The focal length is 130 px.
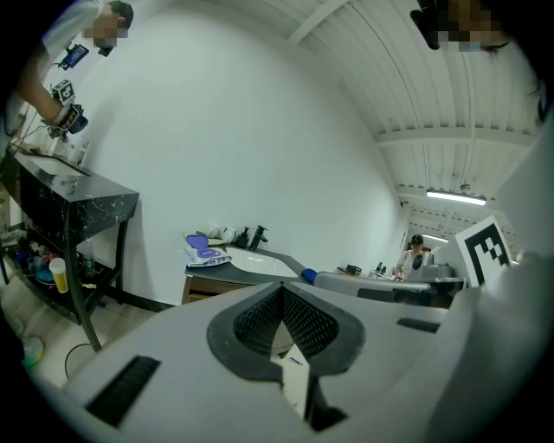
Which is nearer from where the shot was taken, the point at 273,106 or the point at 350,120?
the point at 273,106

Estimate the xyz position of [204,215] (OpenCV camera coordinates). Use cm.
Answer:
(-46.0, -3.0, 75.2)

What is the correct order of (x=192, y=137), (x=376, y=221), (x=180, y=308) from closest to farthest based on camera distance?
1. (x=180, y=308)
2. (x=192, y=137)
3. (x=376, y=221)

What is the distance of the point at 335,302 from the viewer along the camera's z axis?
74 millimetres

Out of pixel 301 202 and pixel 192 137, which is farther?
pixel 301 202

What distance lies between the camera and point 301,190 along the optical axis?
1076 mm

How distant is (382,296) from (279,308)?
84 millimetres

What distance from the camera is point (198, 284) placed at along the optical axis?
0.359 meters

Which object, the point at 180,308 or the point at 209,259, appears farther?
the point at 209,259

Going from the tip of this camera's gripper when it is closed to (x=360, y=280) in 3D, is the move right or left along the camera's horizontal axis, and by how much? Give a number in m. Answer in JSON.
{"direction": "right", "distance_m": 0.059}

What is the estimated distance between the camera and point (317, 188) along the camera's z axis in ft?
3.801

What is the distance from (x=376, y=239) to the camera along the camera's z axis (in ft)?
7.123

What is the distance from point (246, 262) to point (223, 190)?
0.462 m

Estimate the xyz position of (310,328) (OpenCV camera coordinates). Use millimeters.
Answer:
(22, 74, 72)

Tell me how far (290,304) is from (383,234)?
128.28 inches

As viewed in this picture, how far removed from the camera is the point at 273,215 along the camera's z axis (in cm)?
99.1

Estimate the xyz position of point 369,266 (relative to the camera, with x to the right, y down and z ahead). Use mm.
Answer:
(1850, 948, 2277)

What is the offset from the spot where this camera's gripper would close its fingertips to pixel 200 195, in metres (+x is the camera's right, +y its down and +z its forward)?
(-0.480, -0.203, 0.605)

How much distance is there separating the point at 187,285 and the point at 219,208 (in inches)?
21.11

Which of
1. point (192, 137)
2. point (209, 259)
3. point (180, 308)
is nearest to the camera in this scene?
point (180, 308)

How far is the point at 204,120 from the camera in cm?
62.3

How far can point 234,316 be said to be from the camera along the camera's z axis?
6.3 cm

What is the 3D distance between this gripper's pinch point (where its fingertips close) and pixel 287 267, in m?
0.816

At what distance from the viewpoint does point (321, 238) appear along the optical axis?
52.22 inches

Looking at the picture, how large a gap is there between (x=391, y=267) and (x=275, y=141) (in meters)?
4.863

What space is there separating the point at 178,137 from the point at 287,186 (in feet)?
2.660

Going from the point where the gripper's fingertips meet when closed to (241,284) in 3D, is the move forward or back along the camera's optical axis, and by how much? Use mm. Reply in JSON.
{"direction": "forward", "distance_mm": 327}
